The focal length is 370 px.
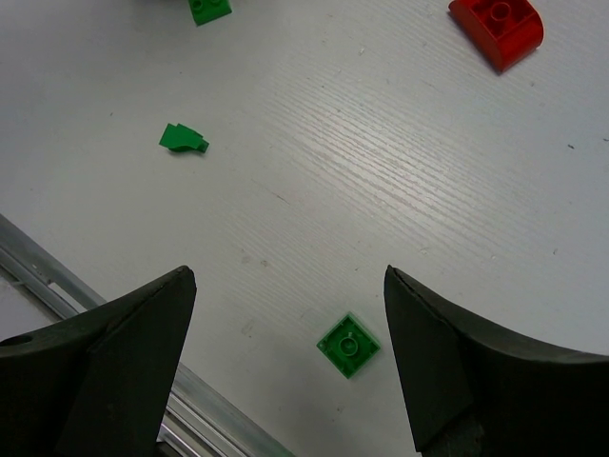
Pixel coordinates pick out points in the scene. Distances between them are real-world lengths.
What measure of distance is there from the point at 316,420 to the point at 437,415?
8.37 inches

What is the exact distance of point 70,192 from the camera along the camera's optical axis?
328mm

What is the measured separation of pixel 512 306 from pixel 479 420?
22.0cm

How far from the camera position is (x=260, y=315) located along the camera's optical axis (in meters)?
0.29

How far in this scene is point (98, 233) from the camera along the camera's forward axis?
32.0 centimetres

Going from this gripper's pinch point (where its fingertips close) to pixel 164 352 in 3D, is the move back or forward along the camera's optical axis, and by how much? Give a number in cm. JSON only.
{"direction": "back", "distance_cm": 3.2}

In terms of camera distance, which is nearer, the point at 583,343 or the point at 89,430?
the point at 89,430

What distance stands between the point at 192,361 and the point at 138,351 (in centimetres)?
21.7

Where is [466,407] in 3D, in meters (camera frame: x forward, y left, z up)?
(0.075, -0.033, -0.035)

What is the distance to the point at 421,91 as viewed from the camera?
277 mm

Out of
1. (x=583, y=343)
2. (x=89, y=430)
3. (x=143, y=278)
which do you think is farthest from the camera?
(x=143, y=278)

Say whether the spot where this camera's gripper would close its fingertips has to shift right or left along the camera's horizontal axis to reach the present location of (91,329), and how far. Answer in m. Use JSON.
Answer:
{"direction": "left", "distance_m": 0.042}

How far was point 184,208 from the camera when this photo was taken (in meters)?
0.31

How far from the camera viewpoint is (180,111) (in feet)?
1.02

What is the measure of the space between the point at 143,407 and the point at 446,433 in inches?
3.13

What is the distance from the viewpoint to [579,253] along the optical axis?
9.96 inches

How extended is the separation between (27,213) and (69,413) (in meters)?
0.34

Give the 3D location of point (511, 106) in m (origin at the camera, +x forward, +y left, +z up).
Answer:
(0.265, -0.149, 0.092)

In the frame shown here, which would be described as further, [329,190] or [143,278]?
[143,278]

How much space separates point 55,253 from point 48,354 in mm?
316

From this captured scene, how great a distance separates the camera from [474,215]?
0.27 m

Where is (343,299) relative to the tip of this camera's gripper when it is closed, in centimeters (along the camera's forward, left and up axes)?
(13.1, -3.5, -3.2)

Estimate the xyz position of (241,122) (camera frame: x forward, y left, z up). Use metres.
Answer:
(0.302, 0.052, 0.091)

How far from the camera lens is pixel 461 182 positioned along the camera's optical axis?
0.883 ft

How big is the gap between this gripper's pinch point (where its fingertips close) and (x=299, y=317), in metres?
0.14

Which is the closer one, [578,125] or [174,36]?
[578,125]

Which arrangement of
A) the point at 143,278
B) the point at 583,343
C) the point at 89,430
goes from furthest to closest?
the point at 143,278, the point at 583,343, the point at 89,430
